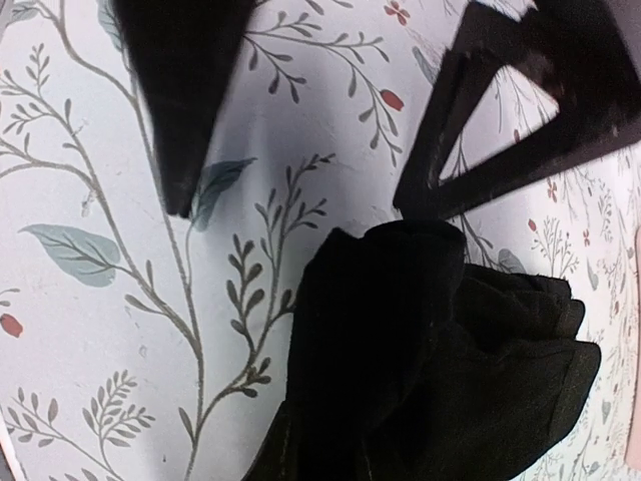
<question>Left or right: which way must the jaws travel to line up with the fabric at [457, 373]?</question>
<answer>right</answer>
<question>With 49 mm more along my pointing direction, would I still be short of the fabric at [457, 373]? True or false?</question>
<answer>False.</answer>
